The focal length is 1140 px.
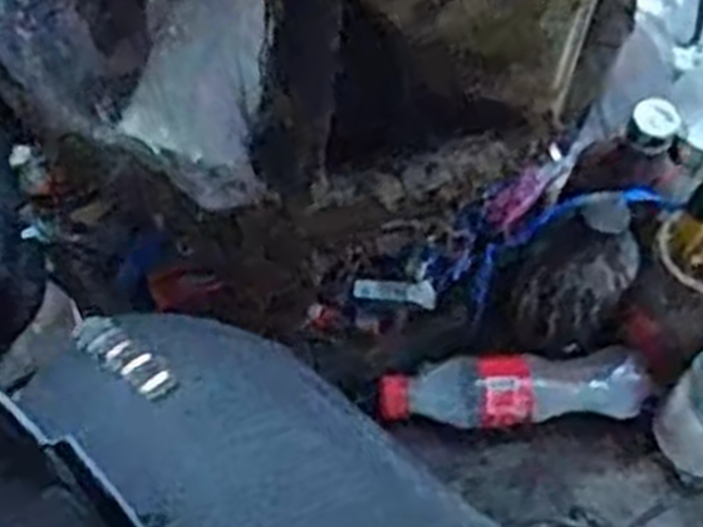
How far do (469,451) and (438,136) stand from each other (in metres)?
0.32

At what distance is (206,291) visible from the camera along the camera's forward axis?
810 millimetres

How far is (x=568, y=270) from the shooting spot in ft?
2.57

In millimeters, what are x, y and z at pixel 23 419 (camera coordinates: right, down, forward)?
(-115, 55, 388)

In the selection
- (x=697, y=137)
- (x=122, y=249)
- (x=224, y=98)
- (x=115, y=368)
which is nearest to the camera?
(x=115, y=368)

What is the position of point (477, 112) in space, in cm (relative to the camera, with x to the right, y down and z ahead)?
(6.5, -7.9, 61.7)

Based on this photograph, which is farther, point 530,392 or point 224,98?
point 530,392

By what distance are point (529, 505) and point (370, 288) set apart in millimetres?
190

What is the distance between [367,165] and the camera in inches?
23.75

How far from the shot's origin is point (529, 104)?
61.8 centimetres

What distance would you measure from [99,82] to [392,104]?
5.99 inches

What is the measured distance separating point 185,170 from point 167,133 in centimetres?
2.1

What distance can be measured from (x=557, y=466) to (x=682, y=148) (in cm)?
24.3

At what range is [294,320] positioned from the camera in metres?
0.80

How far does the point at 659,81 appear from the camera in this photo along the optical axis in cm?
84.6

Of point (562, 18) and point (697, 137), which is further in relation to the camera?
point (697, 137)

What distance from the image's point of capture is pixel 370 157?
1.981ft

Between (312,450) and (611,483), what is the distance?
484 mm

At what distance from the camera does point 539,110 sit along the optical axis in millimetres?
620

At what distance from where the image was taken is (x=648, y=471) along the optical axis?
84.8cm

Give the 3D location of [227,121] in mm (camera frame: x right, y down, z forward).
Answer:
(-60, -68, 547)

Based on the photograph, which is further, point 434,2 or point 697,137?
point 697,137

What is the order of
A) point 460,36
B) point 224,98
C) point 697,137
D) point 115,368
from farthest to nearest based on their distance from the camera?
1. point 697,137
2. point 460,36
3. point 224,98
4. point 115,368
